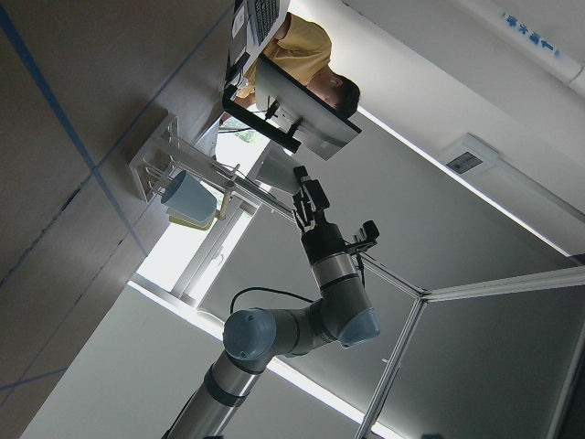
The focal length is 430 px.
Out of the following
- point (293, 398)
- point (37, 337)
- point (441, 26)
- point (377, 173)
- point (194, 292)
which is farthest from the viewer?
point (377, 173)

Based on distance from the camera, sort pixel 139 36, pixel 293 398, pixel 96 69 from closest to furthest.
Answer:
pixel 96 69, pixel 139 36, pixel 293 398

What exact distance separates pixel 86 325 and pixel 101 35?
3.023 feet

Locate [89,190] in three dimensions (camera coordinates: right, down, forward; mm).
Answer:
(-318, -49, 664)

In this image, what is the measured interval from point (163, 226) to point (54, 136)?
34.79 inches

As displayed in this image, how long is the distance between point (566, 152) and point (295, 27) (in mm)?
1589

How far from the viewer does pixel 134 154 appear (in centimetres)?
75.7

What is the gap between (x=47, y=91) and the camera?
42.8 centimetres

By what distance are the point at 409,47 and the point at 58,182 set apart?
211.3 centimetres

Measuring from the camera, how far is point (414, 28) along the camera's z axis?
226.7cm

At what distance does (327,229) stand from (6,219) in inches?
19.10

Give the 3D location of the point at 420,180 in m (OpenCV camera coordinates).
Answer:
(0.908, -0.294, 3.019)

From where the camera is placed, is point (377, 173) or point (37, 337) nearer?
point (37, 337)

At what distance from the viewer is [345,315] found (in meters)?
0.691

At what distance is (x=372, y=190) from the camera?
116.09 inches

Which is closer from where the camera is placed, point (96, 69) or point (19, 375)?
point (96, 69)

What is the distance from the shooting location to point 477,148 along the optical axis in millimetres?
2555

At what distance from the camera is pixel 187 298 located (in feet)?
8.971

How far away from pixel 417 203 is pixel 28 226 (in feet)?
8.936

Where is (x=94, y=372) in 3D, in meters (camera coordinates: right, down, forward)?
(-1.077, 0.818, 2.304)

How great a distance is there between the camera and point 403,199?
9.758 feet

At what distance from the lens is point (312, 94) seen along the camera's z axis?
105.3cm

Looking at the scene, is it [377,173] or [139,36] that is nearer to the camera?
[139,36]
